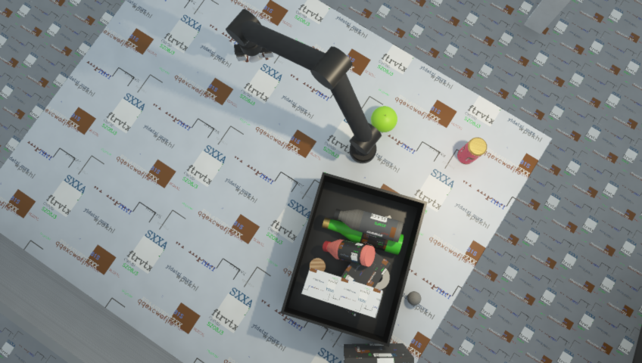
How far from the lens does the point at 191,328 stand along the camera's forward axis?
1478 mm

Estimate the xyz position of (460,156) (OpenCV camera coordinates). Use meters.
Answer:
(0.410, -0.072, 1.492)

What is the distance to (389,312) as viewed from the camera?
1464 mm

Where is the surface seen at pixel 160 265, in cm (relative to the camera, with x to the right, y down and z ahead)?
(-47.8, 24.8, 151.0)

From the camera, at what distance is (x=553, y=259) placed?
2.318 m

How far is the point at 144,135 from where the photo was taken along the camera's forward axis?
61.89 inches

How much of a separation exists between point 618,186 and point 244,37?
1959mm

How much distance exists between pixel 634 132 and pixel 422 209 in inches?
62.50

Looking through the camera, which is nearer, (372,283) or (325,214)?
(372,283)

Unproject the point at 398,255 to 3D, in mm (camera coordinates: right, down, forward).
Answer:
(227, 218, 1488)

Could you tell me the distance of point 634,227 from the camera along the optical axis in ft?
7.638

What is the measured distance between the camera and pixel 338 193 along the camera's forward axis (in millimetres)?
1522

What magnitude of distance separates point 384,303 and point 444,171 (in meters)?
0.431

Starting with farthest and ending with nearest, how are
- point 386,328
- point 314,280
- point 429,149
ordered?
point 429,149
point 386,328
point 314,280

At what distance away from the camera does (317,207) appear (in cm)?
151.7

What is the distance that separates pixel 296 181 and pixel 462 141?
51.5cm

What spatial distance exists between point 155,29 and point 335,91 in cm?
81.0

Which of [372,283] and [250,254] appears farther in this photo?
[250,254]

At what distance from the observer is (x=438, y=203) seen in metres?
1.510

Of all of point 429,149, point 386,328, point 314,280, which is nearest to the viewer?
point 314,280

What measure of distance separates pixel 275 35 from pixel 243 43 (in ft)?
0.419

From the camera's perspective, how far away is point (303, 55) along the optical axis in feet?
3.582
